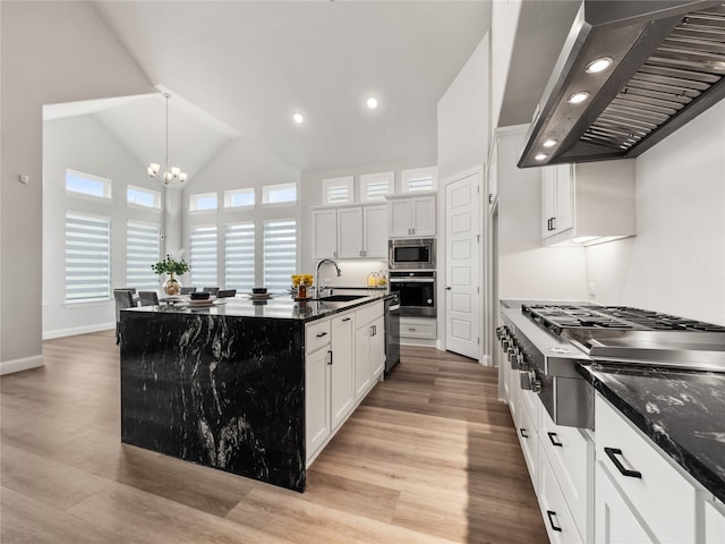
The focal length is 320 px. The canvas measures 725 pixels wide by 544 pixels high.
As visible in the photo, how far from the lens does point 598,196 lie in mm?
1763

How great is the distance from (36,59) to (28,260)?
8.03 ft

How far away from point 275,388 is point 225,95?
5490 mm

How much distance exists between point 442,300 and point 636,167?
3209 millimetres

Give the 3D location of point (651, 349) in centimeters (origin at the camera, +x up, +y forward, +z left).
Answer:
(-23, 94, -85)

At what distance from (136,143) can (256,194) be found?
2719 millimetres

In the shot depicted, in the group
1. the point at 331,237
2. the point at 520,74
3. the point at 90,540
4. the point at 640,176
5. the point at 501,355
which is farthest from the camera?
the point at 331,237

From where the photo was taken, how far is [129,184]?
284 inches

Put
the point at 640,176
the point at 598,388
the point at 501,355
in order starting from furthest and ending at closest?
the point at 501,355 → the point at 640,176 → the point at 598,388

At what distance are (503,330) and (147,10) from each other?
6.09 meters

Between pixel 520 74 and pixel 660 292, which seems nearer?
pixel 660 292

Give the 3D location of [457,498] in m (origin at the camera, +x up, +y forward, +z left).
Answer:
(-1.18, 1.66, -0.49)

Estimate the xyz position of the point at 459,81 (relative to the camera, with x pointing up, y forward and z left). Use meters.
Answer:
(2.62, 4.37, -1.33)

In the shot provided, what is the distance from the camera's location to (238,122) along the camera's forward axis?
19.5 ft

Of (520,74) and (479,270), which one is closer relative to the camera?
(520,74)

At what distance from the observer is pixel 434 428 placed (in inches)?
94.6

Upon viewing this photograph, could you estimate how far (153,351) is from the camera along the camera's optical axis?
6.74ft

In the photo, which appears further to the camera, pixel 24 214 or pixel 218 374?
pixel 24 214

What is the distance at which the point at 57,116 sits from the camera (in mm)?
4895

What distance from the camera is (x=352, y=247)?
5.92 metres

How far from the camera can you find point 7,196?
373 centimetres

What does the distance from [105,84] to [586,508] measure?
6.75 m

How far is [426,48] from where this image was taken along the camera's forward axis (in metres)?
4.04
